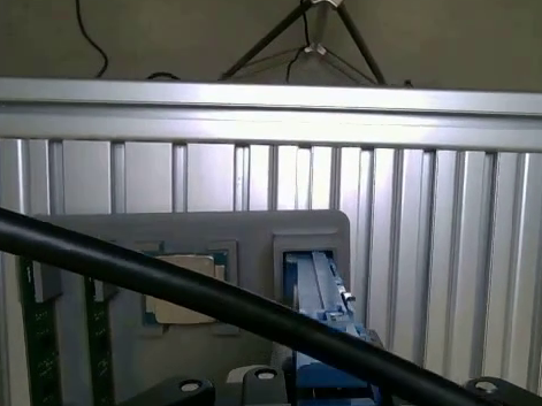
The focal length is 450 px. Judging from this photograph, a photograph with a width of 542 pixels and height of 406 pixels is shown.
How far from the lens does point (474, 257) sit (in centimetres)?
29.1

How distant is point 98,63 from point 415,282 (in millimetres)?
1083

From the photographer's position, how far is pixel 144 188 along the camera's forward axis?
0.958 ft

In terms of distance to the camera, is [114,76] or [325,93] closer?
[325,93]

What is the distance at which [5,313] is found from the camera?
0.299 m

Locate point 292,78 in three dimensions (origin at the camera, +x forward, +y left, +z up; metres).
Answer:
(1.081, -0.052, 0.292)

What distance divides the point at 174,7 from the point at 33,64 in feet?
1.236

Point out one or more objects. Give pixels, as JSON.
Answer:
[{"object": "thick black cable", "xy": [153, 275]}, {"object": "disk", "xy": [321, 280]}]

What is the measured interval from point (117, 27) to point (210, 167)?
1013 mm

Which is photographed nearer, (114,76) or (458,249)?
(458,249)

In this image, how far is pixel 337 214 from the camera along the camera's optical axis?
0.285 m

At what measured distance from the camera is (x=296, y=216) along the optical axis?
28.5 centimetres

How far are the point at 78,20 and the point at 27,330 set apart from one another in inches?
42.68

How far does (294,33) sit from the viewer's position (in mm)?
1079

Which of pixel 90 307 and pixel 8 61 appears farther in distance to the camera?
pixel 8 61

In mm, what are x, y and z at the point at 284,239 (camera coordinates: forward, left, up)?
(269, -8, -22)

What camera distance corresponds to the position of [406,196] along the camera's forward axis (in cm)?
29.0

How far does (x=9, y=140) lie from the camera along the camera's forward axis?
294mm
